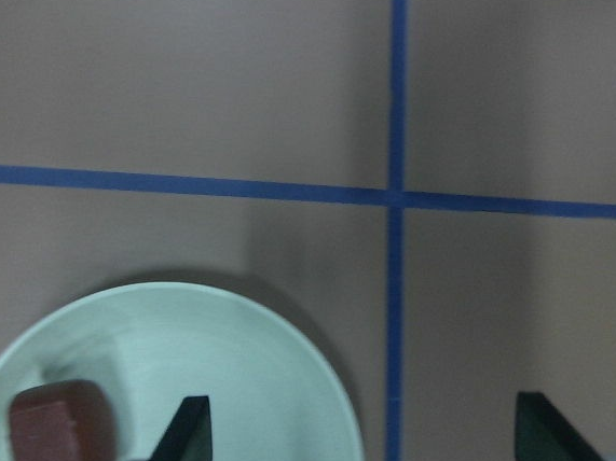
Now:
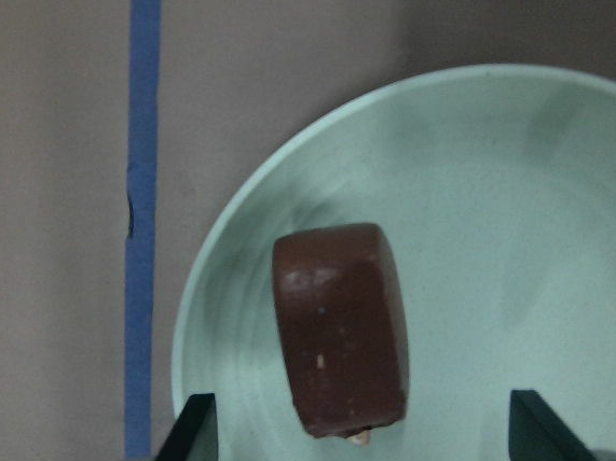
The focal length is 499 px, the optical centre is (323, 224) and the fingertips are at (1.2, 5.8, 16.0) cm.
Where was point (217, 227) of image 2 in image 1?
out of view
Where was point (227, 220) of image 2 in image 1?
out of view
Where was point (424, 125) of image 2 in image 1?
[128, 316]
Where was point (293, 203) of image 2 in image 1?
[42, 367]
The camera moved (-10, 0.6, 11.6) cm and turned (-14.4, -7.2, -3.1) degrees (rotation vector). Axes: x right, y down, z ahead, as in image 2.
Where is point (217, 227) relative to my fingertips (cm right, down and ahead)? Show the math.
Match in image 1: out of view, so can't triangulate
Estimated depth: about 14.8 cm
Right of the camera = (x - centre x) * depth / focal length = (217 - 323) * 14.8 / 499 = -3.1 cm
Down from the camera = (y - centre y) * depth / focal length = (227 - 224) * 14.8 / 499 = 0.1 cm
Offset = (right, down, depth) - fingertips = (-3.1, 0.1, 14.8) - (1.2, 5.8, 16.0) = (-4.3, -5.7, -1.2) cm
Between the fingers? no
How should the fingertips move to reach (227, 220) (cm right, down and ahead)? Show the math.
Match in image 1: out of view, so can't triangulate
Estimated depth: about 14.8 cm
Right of the camera = (x - centre x) * depth / focal length = (227 - 323) * 14.8 / 499 = -2.8 cm
Down from the camera = (y - centre y) * depth / focal length = (220 - 224) * 14.8 / 499 = -0.1 cm
Offset = (right, down, depth) - fingertips = (-2.8, -0.1, 14.8) - (1.2, 5.8, 16.0) = (-4.0, -5.9, -1.2) cm
Between the fingers? no
